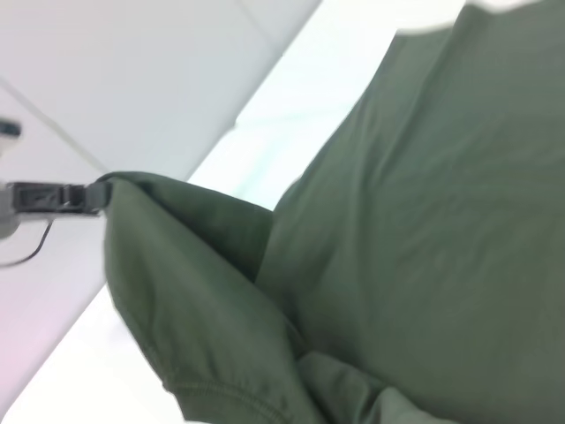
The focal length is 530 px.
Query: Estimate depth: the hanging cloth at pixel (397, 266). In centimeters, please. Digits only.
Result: 43.3
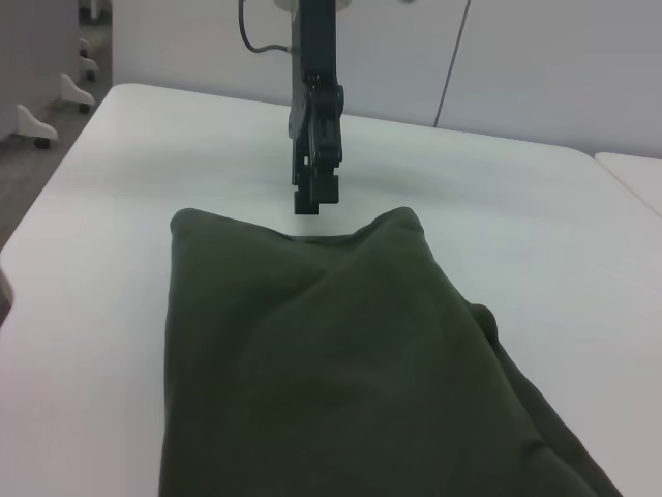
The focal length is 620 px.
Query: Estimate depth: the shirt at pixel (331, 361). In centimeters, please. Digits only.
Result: 35.5
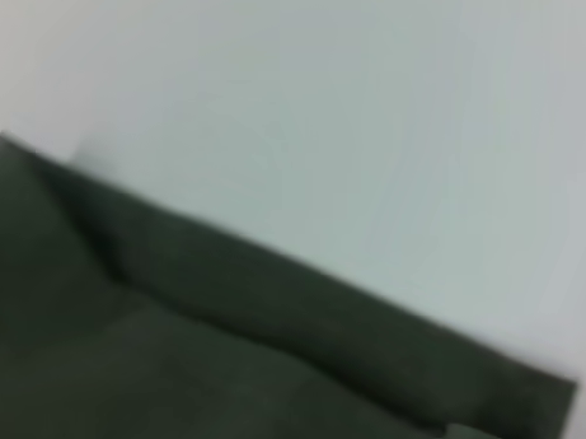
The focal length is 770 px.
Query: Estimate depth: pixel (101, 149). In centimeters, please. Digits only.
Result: 33.5
